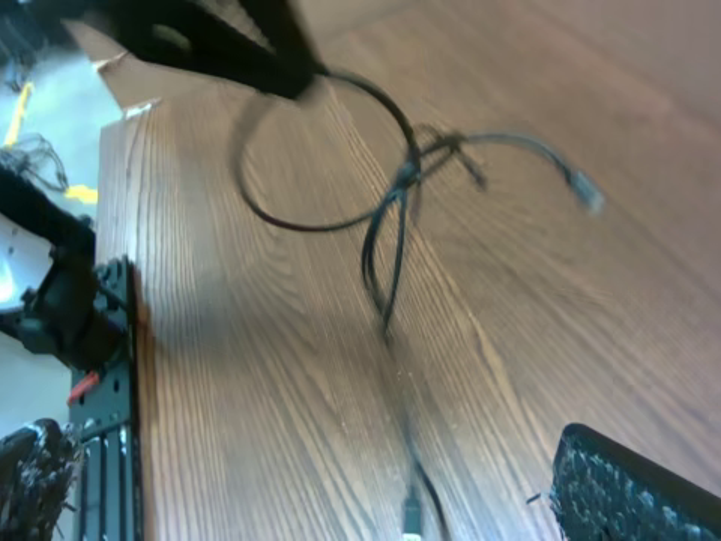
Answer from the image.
So which is further, the spot at x=177, y=253 or the spot at x=401, y=30?
spot at x=401, y=30
Distance of the spot at x=126, y=272 from the lens (cm)?
62.3
How far is the spot at x=293, y=235 from where the picture was taken (cm)?
62.9
Find the distance between the spot at x=574, y=468 and the camera. Give it in cm.
9.1
Are the camera and the spot at x=176, y=116 separated by more than 50 cm? True or false?
True
How far back from the lens is the spot at x=606, y=63 (cm)?
72.8
